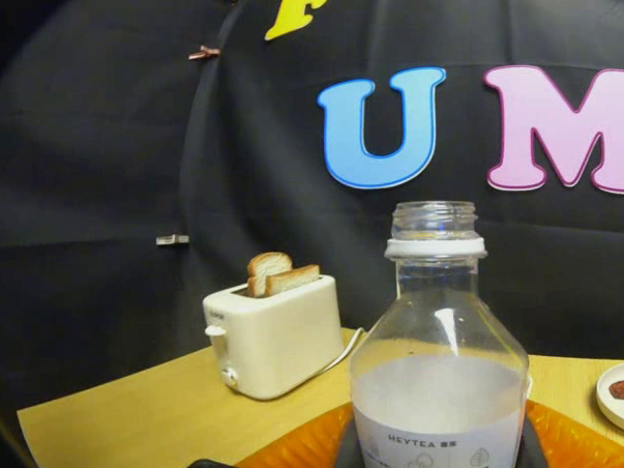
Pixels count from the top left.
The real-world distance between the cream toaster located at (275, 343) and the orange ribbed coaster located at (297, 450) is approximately 14.0 inches.
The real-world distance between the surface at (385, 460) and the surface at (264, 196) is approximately 35.2 inches.
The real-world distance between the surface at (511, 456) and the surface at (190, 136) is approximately 50.9 inches.
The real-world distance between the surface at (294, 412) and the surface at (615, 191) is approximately 26.2 inches.
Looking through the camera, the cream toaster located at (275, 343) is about 17.3 inches away.
